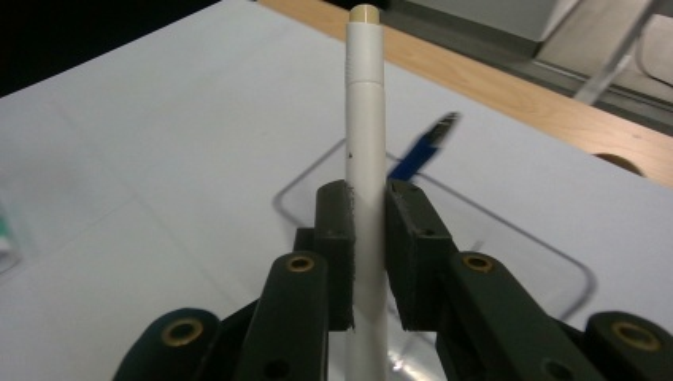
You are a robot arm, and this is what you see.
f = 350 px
1. Of the two, the spot at pixel (108, 275) and the white pen seen at (365, 159), which one is farther back?
the spot at pixel (108, 275)
2. How far is the white pen seen at (365, 159) to the spot at pixel (302, 350)? Report lengths in inches.
2.2 in
3. How far off is the spot at pixel (119, 88) from whoever took this picture? Report lengths in inches.
15.5 in
4. Tell me the distance between the camera and the spot at pixel (396, 78). Report lengths in inches.
15.2 in
